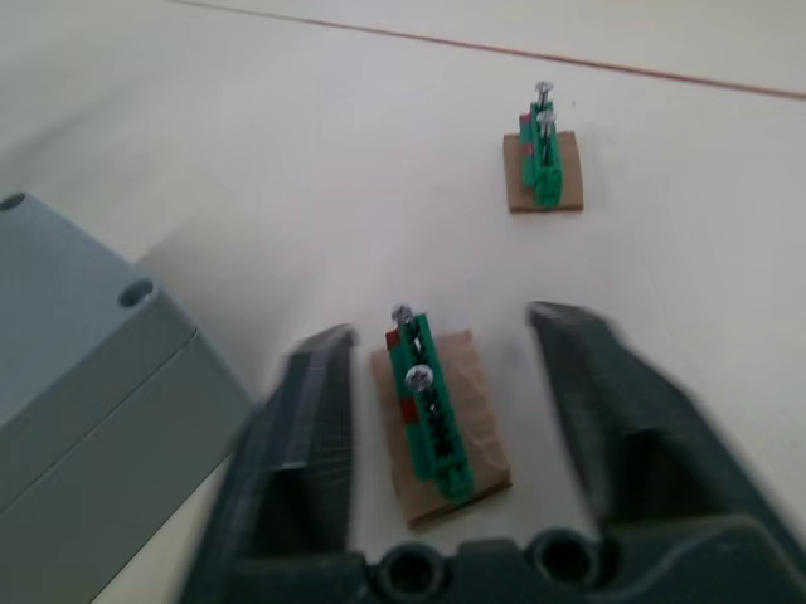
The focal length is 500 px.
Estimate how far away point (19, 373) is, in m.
0.09
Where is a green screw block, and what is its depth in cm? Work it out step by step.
Position in the image: (432, 428)
Edges: (401, 325), (451, 500)
Apparent size = √((451 − 401)² + (500 − 325)²) = 182 px
True size ≈ 4.2 cm
Depth = focal length × true size / apparent size = 500 × 4.2 / 182 = 11.5 cm
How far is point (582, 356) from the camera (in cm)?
7.7
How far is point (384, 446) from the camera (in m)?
0.13
